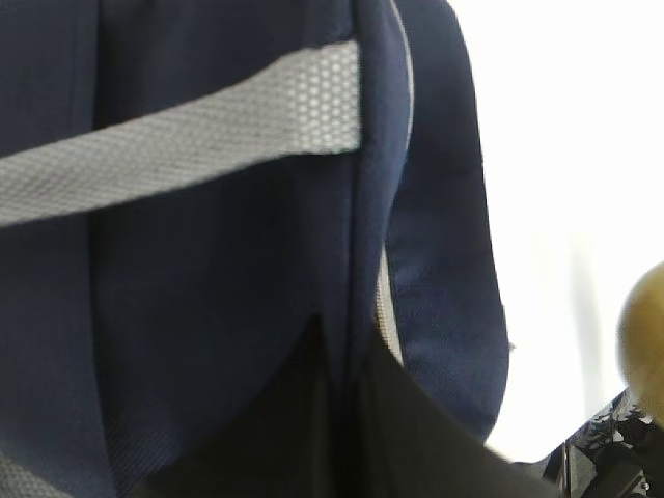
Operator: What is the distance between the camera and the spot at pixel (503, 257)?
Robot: approximately 41.3 cm
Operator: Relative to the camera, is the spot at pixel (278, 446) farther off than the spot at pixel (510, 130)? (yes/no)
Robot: no
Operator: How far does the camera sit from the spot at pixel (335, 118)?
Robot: approximately 9.5 cm
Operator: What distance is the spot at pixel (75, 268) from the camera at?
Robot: approximately 13.1 cm
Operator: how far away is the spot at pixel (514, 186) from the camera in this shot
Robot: approximately 41.6 cm
